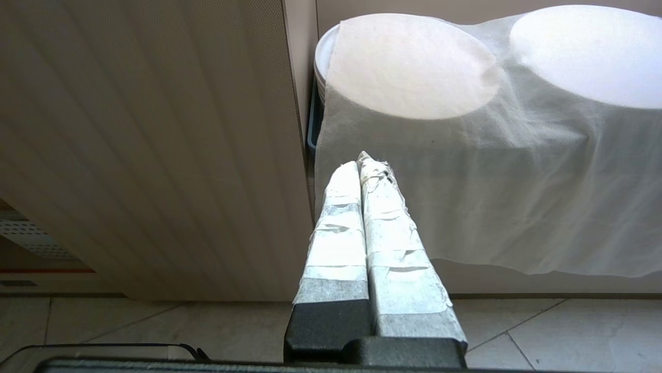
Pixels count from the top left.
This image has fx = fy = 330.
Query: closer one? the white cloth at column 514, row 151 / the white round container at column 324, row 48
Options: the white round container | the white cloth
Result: the white cloth
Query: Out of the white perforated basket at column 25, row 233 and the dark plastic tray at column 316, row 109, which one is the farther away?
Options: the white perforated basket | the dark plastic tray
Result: the white perforated basket
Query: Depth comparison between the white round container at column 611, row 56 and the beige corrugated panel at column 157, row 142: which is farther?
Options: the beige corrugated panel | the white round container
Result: the white round container
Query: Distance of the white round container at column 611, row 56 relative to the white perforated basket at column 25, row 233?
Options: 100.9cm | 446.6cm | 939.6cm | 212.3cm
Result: 100.9cm
